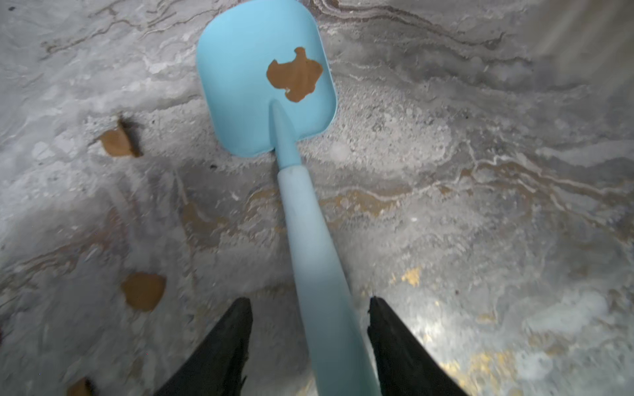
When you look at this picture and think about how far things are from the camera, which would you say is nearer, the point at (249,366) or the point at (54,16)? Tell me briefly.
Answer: The point at (249,366).
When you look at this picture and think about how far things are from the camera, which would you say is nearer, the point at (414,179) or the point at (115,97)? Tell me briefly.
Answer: The point at (414,179).
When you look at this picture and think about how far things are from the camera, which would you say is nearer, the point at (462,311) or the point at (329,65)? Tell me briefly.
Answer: The point at (462,311).
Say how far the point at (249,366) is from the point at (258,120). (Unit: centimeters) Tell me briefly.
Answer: Around 12.8 cm, point to point.
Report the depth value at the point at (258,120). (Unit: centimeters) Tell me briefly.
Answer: Close to 13.5 cm.
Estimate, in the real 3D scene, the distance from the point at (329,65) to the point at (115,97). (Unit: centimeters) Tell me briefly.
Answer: ~14.4 cm
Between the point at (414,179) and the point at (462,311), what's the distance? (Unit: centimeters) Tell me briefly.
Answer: They're about 6.8 cm apart.
